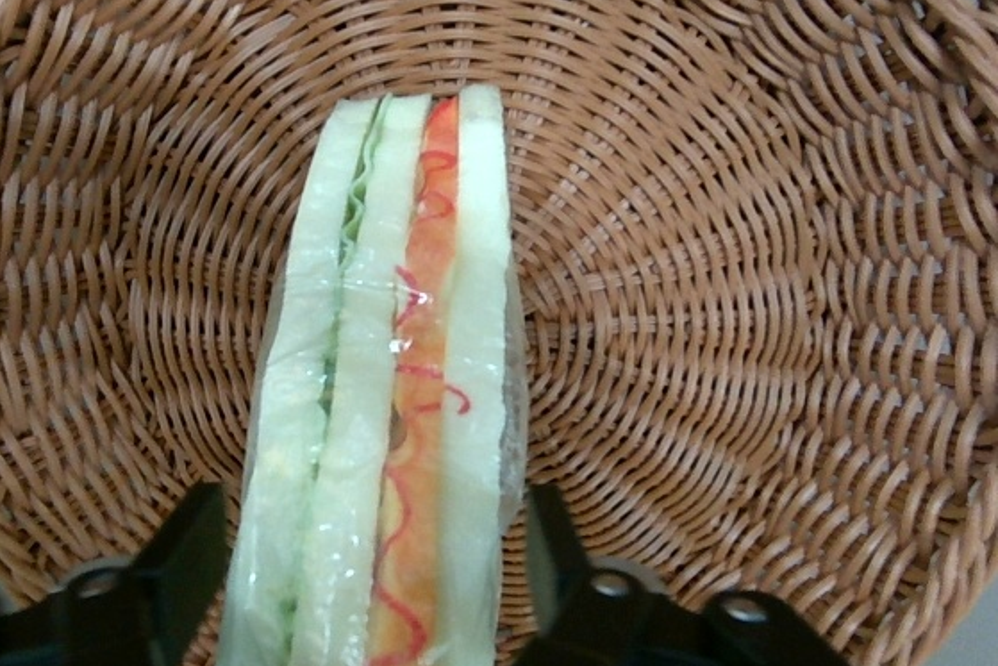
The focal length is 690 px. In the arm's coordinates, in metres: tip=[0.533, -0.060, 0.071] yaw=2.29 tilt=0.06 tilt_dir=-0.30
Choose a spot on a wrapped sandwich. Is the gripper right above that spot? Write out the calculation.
Wrapped sandwich: pixel (391, 424)
Where the gripper would land: (380, 509)
Gap right in the picture ≈ 0.006 m
Gap up in the picture ≈ 0.032 m
Picture right, in the arm's axes = (cos(yaw), sin(yaw)) = (cos(2.29), sin(2.29)) = (-0.659, 0.752)
Picture up, in the arm's axes = (-sin(yaw), cos(yaw)) = (-0.752, -0.659)
Move = gap right × picture right + gap up × picture up = 0.006 × (-0.659, 0.752) + 0.032 × (-0.752, -0.659) = (-0.028, -0.017) m
Target = tip + move = (0.533, -0.060) + (-0.028, -0.017) = (0.505, -0.077) m
Length of the move = √((-0.028)² + (-0.017)²) = 0.033 m
Lined up (within 0.02 m)? 0.033 ≥ 0.02, so no
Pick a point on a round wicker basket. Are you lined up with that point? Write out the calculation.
Round wicker basket: pixel (715, 259)
Where the gripper would land: (380, 509)
Gap right in the picture ≈ 0.094 m
Gap up in the picture ≈ 0.051 m
Picture right, in the arm's axes = (cos(yaw), sin(yaw)) = (cos(2.29), sin(2.29)) = (-0.659, 0.752)
Picture up, in the arm's axes = (-sin(yaw), cos(yaw)) = (-0.752, -0.659)
Move = gap right × picture right + gap up × picture up = 0.094 × (-0.659, 0.752) + 0.051 × (-0.752, -0.659) = (-0.100, 0.037) m
Target = tip + move = (0.533, -0.060) + (-0.100, 0.037) = (0.433, -0.023) m
Length of the move = √((-0.100)² + 0.037²) = 0.107 m
Lined up (within 0.02 m)? 0.107 ≥ 0.02, so no
